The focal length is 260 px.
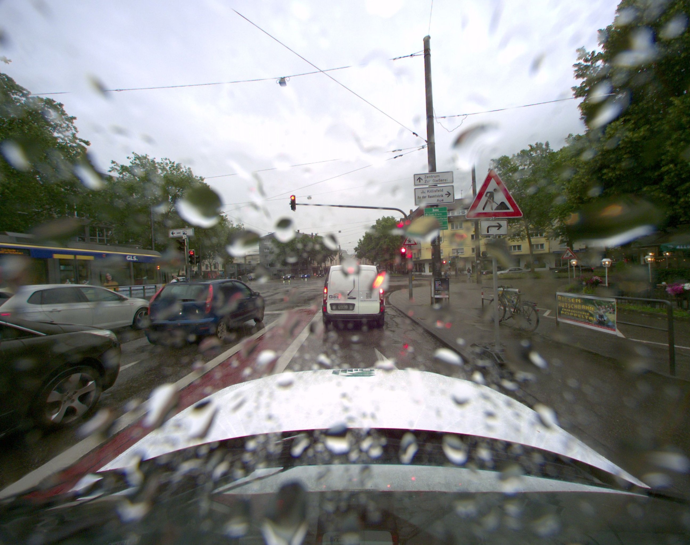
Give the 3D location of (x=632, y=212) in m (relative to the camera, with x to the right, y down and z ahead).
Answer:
(16.45, -3.35, 15.04)

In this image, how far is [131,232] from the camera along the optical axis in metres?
34.0

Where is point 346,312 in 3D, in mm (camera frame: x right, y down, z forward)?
(-73, 1090, 6927)

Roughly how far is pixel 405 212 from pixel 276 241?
235ft

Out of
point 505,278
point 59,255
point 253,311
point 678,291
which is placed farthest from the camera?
point 505,278

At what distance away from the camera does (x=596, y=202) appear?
15169 mm

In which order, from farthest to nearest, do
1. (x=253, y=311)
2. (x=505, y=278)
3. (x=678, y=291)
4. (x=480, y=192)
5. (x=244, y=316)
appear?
(x=505, y=278), (x=678, y=291), (x=253, y=311), (x=244, y=316), (x=480, y=192)

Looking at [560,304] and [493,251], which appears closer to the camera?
[560,304]

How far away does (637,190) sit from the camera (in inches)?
532

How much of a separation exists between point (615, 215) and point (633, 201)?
1.15 metres

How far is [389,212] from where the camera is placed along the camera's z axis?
11965 mm

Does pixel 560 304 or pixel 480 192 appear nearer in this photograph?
pixel 480 192

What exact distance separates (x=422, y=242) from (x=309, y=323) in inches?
268

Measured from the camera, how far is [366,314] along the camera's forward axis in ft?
22.6

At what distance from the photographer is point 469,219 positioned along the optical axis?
390cm

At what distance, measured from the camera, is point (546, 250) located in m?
50.8

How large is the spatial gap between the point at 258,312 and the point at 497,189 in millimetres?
7178

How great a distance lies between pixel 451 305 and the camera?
1157cm

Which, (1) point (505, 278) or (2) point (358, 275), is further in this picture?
(1) point (505, 278)

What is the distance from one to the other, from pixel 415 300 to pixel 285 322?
8517 millimetres

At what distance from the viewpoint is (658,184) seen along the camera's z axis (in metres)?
12.3

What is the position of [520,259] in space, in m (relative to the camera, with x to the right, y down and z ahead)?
(34.33, -2.32, 52.10)

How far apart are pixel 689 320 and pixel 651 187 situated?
7.24 m
